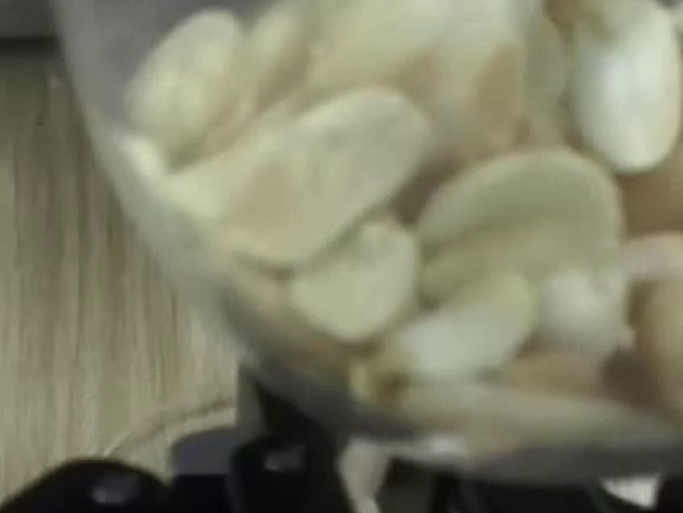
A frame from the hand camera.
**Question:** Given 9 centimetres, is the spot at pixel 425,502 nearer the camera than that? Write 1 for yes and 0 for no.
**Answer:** 0

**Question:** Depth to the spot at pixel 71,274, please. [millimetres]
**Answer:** The depth is 230 millimetres.

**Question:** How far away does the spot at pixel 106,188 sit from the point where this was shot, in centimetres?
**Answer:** Roughly 24.0 centimetres from the viewpoint.

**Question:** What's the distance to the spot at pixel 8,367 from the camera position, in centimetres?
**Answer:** 22.0 centimetres from the camera.

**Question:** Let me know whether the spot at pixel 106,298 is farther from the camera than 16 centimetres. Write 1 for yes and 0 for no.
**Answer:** 1

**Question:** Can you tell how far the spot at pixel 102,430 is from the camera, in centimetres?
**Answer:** That's 21.4 centimetres.

